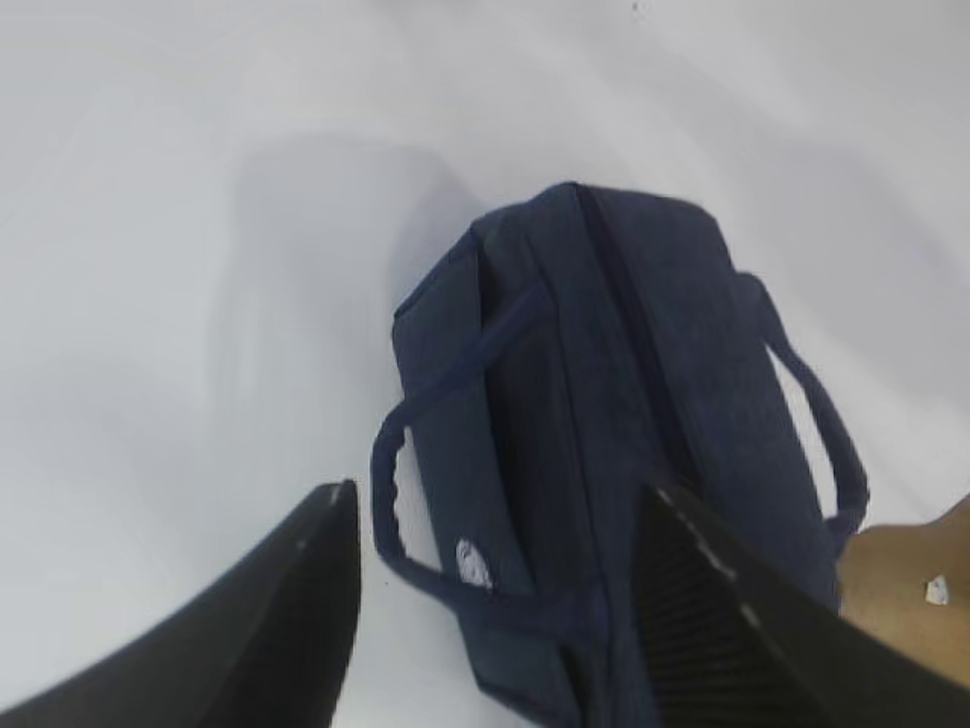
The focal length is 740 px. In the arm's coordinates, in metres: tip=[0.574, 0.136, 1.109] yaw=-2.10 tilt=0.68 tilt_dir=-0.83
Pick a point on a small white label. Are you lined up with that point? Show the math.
Small white label: at (473, 564)
Where the gripper would land if lowered straight down: (360, 550)
Offset right in the image ~ 0.047 m
Offset up in the image ~ -0.006 m
Image right, in the arm's axes = (cos(yaw), sin(yaw)) = (cos(-2.10), sin(-2.10)) = (-0.505, -0.863)
Image up, in the arm's axes = (-sin(yaw), cos(yaw)) = (0.863, -0.505)
Move = offset right * image right + offset up * image up = 0.047 * (-0.505, -0.863) + (-0.006) * (0.863, -0.505) = (-0.029, -0.038) m
Target = tip + move = (0.574, 0.136) + (-0.029, -0.038) = (0.545, 0.098) m
Distance to move = sqrt((-0.029)**2 + (-0.038)**2) = 0.048 m
Lined up (within 0.02 m)? 0.048 >= 0.02, so no
